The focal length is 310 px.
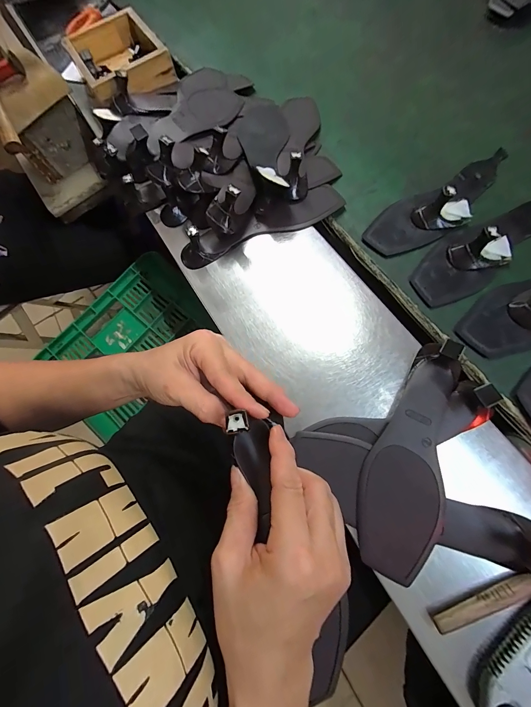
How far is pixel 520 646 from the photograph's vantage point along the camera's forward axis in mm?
265

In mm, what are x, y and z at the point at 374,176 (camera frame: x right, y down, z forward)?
(177, -288, 497)

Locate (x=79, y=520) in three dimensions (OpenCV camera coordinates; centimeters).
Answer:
(-11.4, 10.3, 18.8)

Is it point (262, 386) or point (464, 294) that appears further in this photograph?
point (464, 294)

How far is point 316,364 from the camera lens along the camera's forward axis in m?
0.385

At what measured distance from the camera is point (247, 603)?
0.167 metres

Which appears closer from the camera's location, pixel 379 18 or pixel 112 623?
pixel 112 623

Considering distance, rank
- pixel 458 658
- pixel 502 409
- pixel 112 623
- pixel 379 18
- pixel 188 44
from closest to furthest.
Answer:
pixel 112 623 < pixel 458 658 < pixel 502 409 < pixel 379 18 < pixel 188 44

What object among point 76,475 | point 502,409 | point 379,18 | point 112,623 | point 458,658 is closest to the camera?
point 112,623

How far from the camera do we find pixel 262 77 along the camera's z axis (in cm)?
65.1

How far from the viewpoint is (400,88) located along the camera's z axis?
0.563 m

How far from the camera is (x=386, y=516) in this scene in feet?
1.038

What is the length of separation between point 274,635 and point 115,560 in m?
0.104

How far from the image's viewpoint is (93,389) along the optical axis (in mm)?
289

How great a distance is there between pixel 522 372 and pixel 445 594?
0.261 metres

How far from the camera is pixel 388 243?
17.48 inches

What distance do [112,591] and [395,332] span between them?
0.368 meters

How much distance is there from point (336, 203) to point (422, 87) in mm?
319

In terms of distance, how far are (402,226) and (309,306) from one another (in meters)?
0.192

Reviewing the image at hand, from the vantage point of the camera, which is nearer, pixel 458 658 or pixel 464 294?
pixel 458 658

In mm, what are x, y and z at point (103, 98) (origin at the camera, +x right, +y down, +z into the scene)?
(-290, -458, 547)

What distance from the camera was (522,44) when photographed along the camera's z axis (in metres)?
0.539

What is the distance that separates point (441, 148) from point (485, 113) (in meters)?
0.096
